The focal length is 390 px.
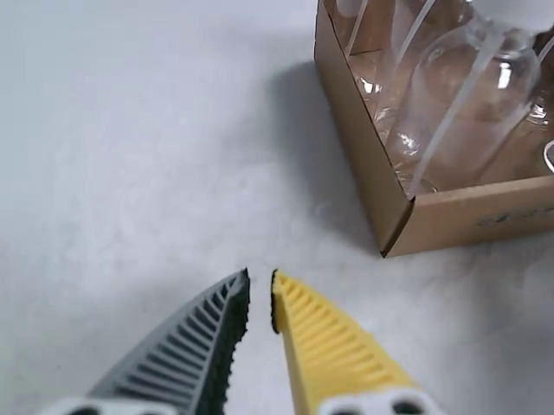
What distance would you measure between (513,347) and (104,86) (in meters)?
0.283

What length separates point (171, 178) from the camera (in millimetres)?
225

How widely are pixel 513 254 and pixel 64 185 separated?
0.248 meters

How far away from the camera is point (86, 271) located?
19.7 cm

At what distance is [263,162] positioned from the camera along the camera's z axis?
0.230 metres

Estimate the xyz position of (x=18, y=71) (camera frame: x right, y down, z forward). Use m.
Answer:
(-0.180, -0.096, 0.271)

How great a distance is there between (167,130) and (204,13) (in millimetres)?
118

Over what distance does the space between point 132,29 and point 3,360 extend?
23.4cm

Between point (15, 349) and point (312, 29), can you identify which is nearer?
point (15, 349)

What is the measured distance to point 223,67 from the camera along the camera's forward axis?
0.271m

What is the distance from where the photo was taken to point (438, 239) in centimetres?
18.8

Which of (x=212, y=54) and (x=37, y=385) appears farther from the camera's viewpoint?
(x=212, y=54)

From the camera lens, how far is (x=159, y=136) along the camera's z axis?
241 mm

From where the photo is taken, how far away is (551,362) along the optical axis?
0.599ft

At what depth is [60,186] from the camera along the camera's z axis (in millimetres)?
223

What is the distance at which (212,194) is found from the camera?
220 mm

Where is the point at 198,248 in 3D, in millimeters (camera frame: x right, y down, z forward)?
(-41, 21, 204)

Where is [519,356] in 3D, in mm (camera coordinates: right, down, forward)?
(114, 70, 184)

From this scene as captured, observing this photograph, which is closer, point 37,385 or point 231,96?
point 37,385

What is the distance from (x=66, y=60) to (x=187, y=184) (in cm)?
14.3

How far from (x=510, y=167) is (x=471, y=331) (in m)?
0.102
